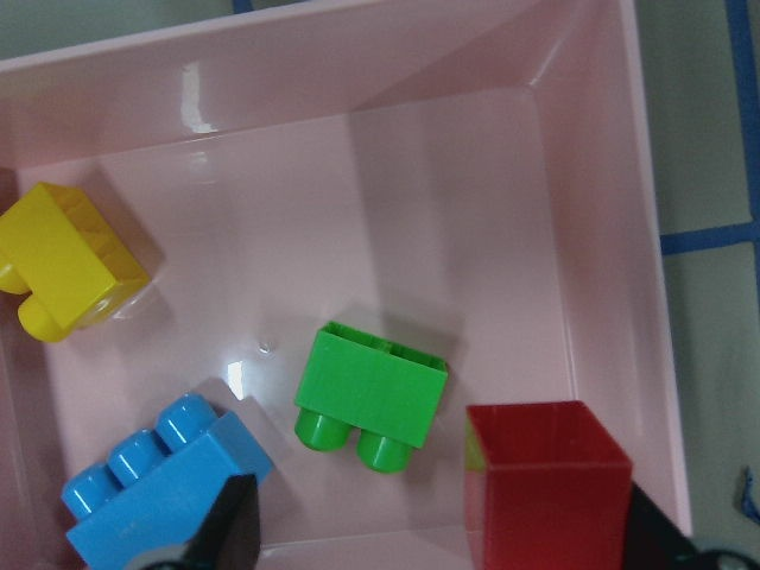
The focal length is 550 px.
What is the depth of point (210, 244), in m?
0.29
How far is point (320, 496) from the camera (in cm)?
29.6
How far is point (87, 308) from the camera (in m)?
0.27
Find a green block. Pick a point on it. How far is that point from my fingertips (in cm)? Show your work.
Where the fingertips would meet: at (423, 483), depth ≈ 16.0 cm
Green block: at (369, 392), depth ≈ 25.6 cm
Ahead = object depth − fingertip depth = 25.6 − 16.0 = 9.6 cm
Right of the fingertips ≈ -1.8 cm
Down from the fingertips ≈ -0.8 cm
Distance = √(ahead² + right² + down²) = √(9.6² + (-1.8)² + (-0.8)²) = 9.8 cm
